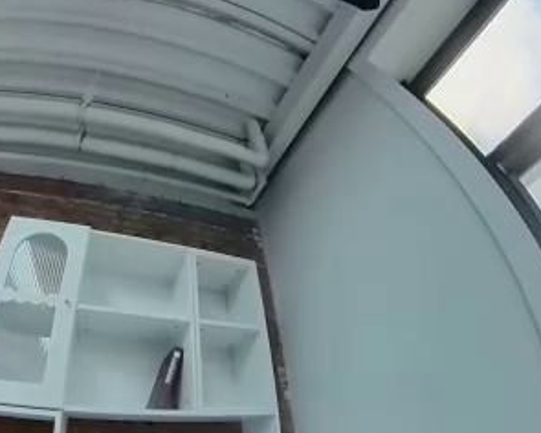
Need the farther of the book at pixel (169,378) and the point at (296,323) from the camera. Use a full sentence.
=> Ranking the book at pixel (169,378) and the point at (296,323) by depth, the farther comes out as the point at (296,323).
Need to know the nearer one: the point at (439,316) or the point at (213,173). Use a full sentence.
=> Measured from the camera, the closer of the point at (439,316) and the point at (213,173) is the point at (439,316).
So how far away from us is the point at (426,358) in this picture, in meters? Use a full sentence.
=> Along the camera's viewing axis, the point at (426,358) is 0.84 meters out.
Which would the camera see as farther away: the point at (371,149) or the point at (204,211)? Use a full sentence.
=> As for the point at (371,149) and the point at (204,211), the farther away is the point at (204,211).
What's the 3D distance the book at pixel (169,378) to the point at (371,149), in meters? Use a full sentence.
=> The actual distance between the book at pixel (169,378) and the point at (371,149) is close to 1.29 meters.
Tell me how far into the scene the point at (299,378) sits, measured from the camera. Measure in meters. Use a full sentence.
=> The distance from the camera to the point at (299,378) is 1.21 meters.
